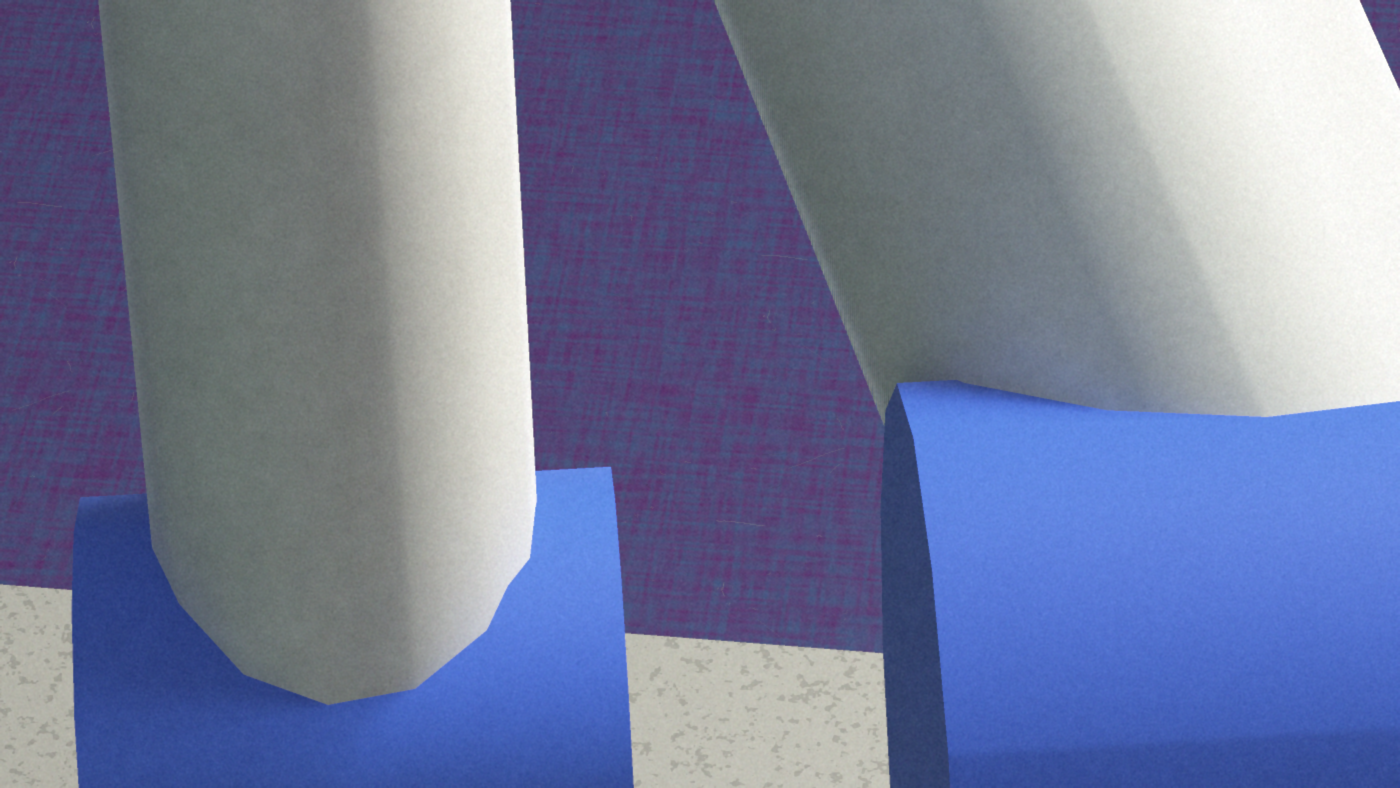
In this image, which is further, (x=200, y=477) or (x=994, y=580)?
(x=200, y=477)

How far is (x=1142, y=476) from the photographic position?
0.521 meters

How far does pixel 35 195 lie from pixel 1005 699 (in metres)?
1.905

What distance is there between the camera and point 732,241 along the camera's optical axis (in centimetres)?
235.1

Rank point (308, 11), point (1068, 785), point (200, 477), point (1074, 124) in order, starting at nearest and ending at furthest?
point (1068, 785)
point (1074, 124)
point (308, 11)
point (200, 477)

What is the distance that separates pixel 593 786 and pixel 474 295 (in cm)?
8.6

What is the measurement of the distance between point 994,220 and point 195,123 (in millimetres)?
293

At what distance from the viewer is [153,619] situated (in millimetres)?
869

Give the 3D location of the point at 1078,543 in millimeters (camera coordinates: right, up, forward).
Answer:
(36, -14, 514)

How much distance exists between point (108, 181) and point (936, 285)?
6.122ft

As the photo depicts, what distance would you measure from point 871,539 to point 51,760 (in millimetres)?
1140

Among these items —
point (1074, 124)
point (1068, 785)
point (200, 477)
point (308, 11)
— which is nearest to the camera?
point (1068, 785)

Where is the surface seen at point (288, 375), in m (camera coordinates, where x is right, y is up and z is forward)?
(-0.064, 0.003, 0.832)

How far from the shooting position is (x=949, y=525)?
0.516 m

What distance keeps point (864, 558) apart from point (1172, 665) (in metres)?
1.700

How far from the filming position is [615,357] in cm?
229.8

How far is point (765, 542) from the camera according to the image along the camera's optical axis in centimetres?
221.5

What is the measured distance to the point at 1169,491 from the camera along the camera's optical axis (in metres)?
0.519

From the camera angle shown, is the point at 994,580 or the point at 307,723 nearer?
the point at 994,580

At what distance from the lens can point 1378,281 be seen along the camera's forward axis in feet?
1.761

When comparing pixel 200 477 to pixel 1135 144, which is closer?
pixel 1135 144

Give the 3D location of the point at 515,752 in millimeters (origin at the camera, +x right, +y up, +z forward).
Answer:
(-30, -58, 866)

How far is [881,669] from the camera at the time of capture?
1.109 meters
